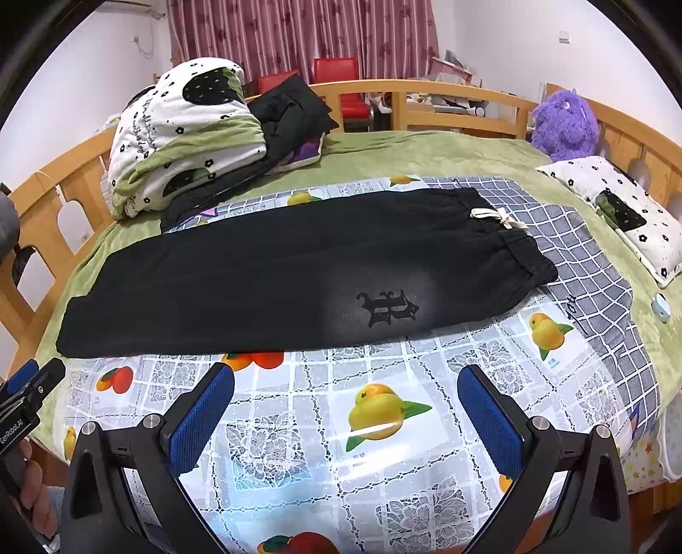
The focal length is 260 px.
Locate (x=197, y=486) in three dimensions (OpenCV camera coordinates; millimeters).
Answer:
(-153, 202, 181)

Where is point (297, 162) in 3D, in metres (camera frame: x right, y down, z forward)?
(-0.149, -0.389, 0.726)

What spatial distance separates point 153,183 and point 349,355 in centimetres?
73.8

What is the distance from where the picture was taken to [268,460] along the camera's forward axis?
0.209m

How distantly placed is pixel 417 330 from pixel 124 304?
49.9 cm

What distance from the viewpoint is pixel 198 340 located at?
1.012 feet

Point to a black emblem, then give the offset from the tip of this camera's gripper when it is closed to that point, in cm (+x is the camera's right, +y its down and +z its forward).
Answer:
(385,307), offset (4.6, -1.6, 18.7)

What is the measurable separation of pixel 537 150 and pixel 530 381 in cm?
121.6

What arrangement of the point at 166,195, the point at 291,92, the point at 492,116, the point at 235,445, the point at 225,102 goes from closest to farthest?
the point at 235,445, the point at 225,102, the point at 166,195, the point at 291,92, the point at 492,116

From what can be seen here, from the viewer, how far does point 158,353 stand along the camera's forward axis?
0.305m

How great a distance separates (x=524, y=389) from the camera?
22.4 cm

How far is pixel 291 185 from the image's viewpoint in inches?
25.87

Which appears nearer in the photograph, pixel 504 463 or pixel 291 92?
pixel 504 463

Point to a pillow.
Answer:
(622, 209)

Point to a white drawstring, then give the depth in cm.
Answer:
[502,217], 38.9 cm

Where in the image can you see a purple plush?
(562, 124)

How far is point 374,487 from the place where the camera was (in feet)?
0.608

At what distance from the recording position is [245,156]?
62.3cm

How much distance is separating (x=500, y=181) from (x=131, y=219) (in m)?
1.231

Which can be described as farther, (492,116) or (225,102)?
(492,116)

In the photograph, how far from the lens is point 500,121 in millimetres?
911
